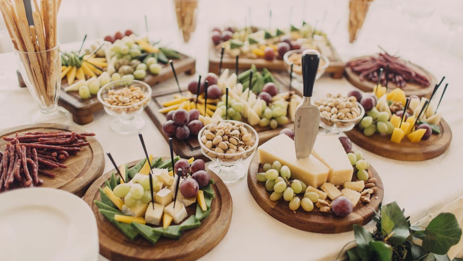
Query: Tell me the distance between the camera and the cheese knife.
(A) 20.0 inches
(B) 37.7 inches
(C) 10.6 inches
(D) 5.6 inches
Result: B
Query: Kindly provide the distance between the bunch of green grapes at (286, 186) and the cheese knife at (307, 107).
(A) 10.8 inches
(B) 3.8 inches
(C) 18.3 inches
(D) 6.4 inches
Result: D
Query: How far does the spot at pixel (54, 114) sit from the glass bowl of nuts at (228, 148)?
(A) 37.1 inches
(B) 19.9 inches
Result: B
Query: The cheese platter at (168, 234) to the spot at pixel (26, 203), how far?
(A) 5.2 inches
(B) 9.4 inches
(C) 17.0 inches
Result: B
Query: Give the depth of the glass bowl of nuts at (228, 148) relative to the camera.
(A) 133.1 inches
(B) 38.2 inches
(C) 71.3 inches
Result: B
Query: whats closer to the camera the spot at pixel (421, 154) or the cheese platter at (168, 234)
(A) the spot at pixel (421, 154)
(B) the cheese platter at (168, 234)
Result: B
